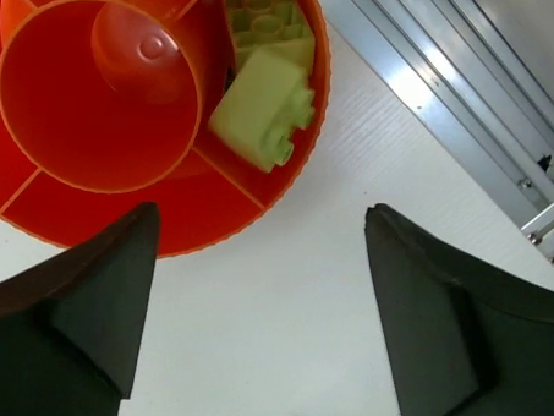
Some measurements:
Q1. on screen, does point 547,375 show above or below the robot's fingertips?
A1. below

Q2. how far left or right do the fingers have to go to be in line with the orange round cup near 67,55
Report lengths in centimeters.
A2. 7.9 centimeters left

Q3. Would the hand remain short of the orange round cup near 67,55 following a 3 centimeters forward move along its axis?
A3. yes

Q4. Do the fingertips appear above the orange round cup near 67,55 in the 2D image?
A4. no

